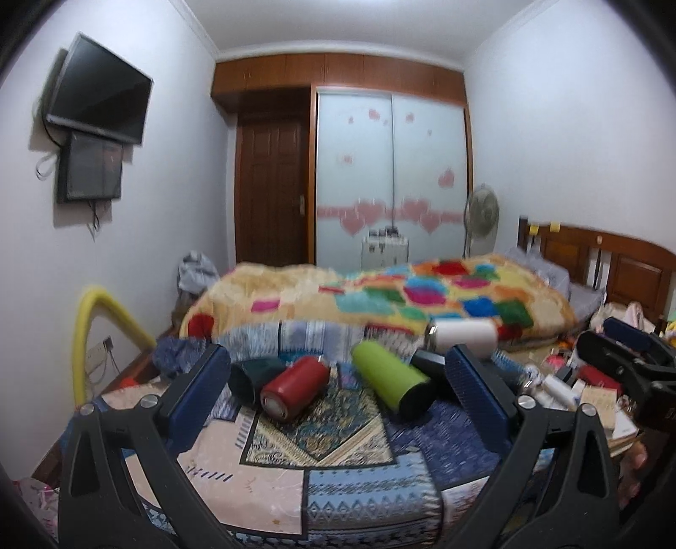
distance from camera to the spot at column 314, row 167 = 2.115 m
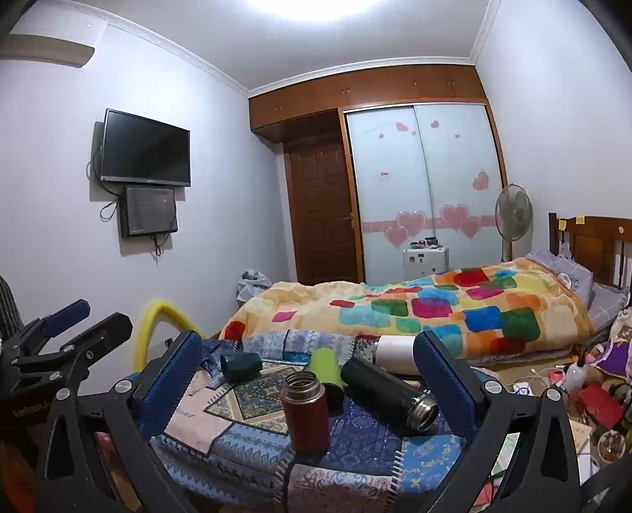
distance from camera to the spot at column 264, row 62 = 1.853 m
